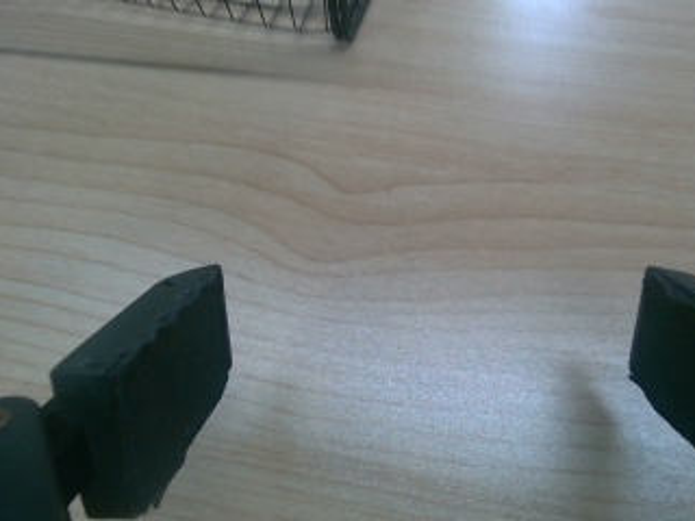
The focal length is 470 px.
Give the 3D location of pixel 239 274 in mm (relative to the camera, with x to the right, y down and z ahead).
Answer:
(-30, 4, 134)

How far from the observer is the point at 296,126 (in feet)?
0.535

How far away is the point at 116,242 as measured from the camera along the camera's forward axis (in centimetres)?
14.5

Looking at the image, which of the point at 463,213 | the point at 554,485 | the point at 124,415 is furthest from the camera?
the point at 463,213

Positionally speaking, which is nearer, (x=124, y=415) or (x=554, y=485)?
(x=124, y=415)

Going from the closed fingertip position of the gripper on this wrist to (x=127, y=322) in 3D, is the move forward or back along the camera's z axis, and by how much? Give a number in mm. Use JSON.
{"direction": "back", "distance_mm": 38}

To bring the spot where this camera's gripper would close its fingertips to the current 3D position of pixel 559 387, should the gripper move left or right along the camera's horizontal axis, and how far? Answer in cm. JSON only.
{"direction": "right", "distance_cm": 3.1}

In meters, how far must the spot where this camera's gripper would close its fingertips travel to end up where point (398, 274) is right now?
0.018

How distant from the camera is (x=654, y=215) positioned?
12.8 cm

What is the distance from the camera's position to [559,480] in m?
0.097

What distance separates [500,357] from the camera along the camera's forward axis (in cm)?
11.3

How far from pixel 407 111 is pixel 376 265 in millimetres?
62

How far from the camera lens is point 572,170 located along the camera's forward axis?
0.140 metres

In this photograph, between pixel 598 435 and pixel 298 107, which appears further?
pixel 298 107

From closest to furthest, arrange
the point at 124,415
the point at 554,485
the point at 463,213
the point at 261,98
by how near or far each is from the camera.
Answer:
1. the point at 124,415
2. the point at 554,485
3. the point at 463,213
4. the point at 261,98

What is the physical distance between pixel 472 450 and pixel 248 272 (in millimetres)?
74

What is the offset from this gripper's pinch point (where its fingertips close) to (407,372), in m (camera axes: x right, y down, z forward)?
(-0.004, 0.021, 0.003)

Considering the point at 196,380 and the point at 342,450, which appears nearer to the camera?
the point at 196,380

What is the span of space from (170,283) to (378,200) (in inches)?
2.86

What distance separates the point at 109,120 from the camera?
0.176m

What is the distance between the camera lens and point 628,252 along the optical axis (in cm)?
12.3

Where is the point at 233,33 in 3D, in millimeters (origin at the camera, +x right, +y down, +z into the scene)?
(-46, -92, 196)

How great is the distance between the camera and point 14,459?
5.4 cm

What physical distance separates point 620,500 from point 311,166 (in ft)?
0.396

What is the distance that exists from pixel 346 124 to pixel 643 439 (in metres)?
0.125

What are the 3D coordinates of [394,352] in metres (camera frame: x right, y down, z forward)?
(0.012, 0.023, 0.117)

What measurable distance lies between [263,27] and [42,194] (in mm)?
105
